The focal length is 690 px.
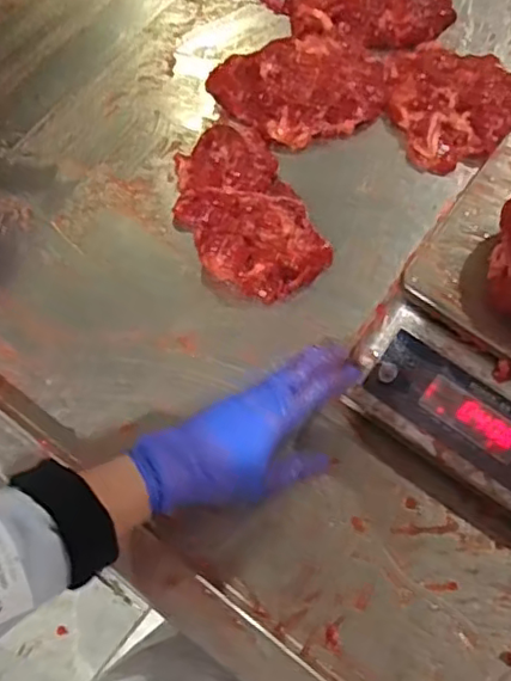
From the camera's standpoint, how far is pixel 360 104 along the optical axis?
0.710 meters

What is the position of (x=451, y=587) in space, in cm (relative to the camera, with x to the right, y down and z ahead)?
(15.9, 20.0, 54.2)

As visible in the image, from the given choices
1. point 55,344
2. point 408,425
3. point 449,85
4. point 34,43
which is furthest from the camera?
point 34,43

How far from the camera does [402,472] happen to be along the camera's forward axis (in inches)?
22.83

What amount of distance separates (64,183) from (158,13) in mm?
244

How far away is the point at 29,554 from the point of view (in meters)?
0.395

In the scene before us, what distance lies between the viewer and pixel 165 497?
44.8cm

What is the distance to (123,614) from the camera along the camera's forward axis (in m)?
1.317

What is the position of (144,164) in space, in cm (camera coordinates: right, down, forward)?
(-10.9, -17.4, 69.8)

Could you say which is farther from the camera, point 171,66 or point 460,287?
point 171,66

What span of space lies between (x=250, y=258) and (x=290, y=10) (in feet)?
1.053

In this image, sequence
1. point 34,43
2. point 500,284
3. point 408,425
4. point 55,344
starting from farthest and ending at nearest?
point 34,43
point 55,344
point 408,425
point 500,284

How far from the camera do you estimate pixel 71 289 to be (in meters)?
0.646

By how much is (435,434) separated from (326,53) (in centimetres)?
40.8

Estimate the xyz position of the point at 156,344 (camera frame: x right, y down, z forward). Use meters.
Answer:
(-0.087, 0.004, 0.614)

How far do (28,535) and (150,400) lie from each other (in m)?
0.212

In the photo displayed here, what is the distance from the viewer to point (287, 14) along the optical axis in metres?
0.768

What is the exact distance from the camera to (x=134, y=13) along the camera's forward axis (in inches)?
31.24

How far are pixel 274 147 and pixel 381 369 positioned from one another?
0.271 metres

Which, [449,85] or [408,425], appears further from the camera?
[449,85]

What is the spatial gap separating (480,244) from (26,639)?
1142 millimetres

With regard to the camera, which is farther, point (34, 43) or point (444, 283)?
point (34, 43)

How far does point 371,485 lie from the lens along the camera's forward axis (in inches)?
22.60
